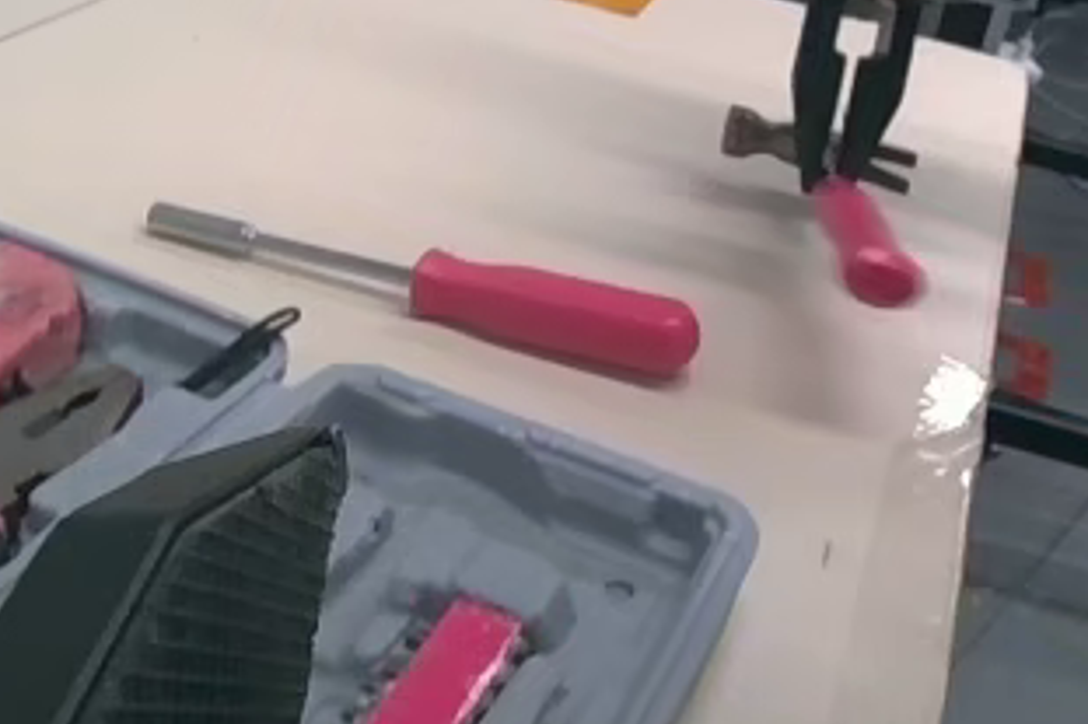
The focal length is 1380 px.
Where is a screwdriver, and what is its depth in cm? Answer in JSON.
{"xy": [631, 330], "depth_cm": 40.0}
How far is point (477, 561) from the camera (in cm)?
29.9
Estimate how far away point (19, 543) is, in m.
0.284
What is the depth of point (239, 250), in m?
0.424
